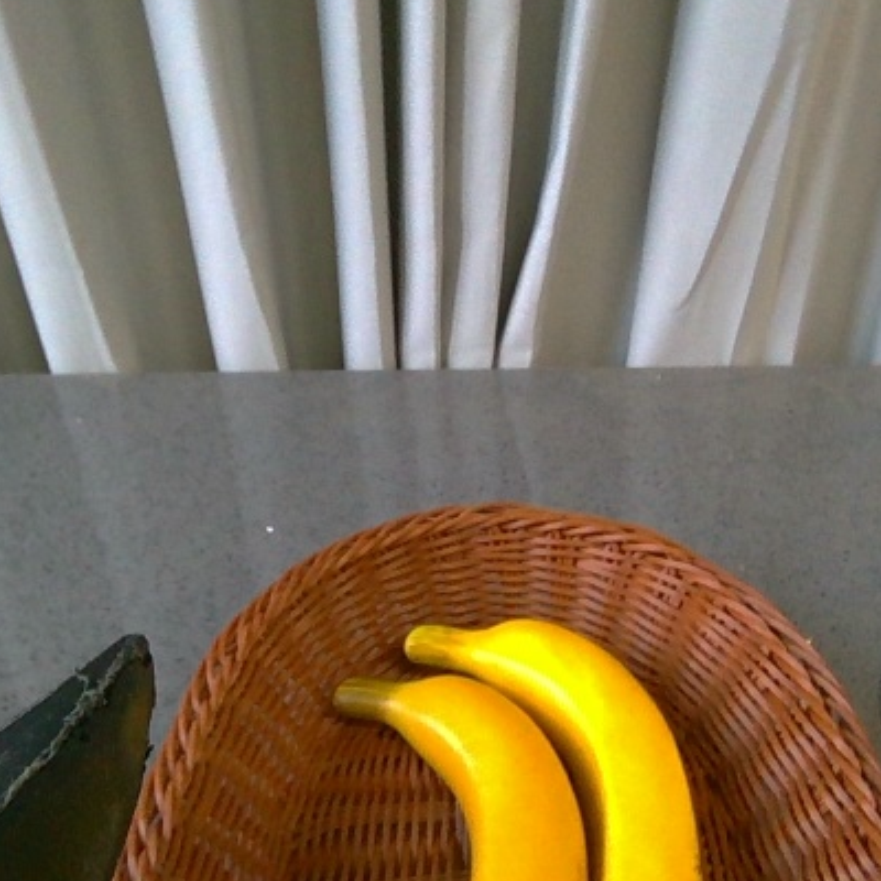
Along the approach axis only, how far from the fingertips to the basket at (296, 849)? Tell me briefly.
Looks like 0.133 metres.
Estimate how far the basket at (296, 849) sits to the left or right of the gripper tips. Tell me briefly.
Roughly 0.063 metres to the left.
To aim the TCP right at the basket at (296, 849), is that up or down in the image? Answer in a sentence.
Go down to aim at the basket at (296, 849).
